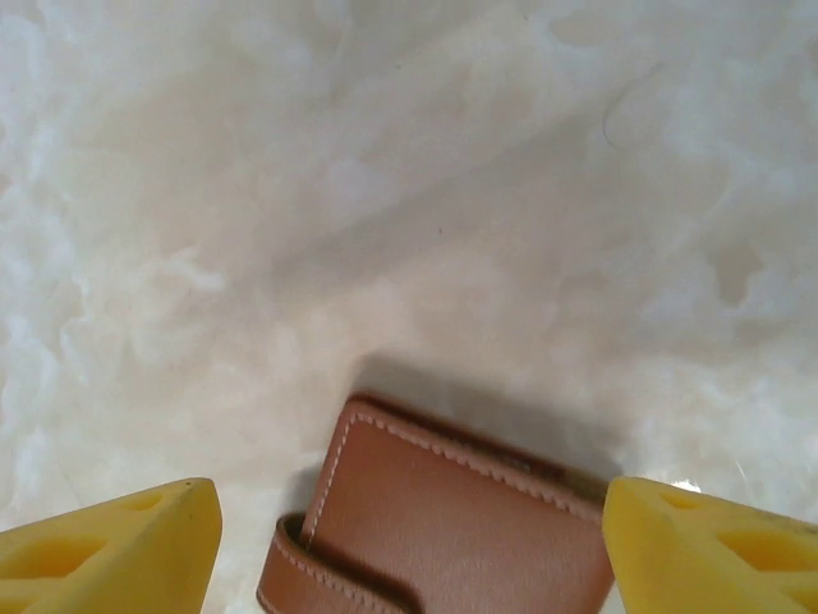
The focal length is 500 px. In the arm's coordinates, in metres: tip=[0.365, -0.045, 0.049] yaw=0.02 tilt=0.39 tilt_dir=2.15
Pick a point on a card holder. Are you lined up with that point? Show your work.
Card holder: at (430, 518)
Where the gripper would land: (435, 448)
Offset right in the image ~ -0.001 m
Offset up in the image ~ -0.018 m
Image right, in the arm's axes = (cos(yaw), sin(yaw)) = (cos(0.02), sin(0.02)) = (1.000, 0.020)
Image up, in the arm's axes = (-sin(yaw), cos(yaw)) = (-0.020, 1.000)
Move = offset right * image right + offset up * image up = -0.001 * (1.000, 0.020) + (-0.018) * (-0.020, 1.000) = (-0.001, -0.018) m
Target = tip + move = (0.365, -0.045) + (-0.001, -0.018) = (0.364, -0.063) m
Distance to move = sqrt((-0.001)**2 + (-0.018)**2) = 0.018 m
Lined up (within 0.02 m)? 0.018 < 0.02, so yes
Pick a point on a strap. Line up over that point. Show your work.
Strap: at (297, 585)
Where the gripper would land: (435, 448)
Offset right in the image ~ -0.036 m
Offset up in the image ~ -0.039 m
Image right, in the arm's axes = (cos(yaw), sin(yaw)) = (cos(0.02), sin(0.02)) = (1.000, 0.020)
Image up, in the arm's axes = (-sin(yaw), cos(yaw)) = (-0.020, 1.000)
Move = offset right * image right + offset up * image up = -0.036 * (1.000, 0.020) + (-0.039) * (-0.020, 1.000) = (-0.035, -0.040) m
Target = tip + move = (0.365, -0.045) + (-0.035, -0.040) = (0.330, -0.085) m
Distance to move = sqrt((-0.035)**2 + (-0.040)**2) = 0.053 m
Lined up before moving (within 0.02 m)? 0.053 >= 0.02, so no
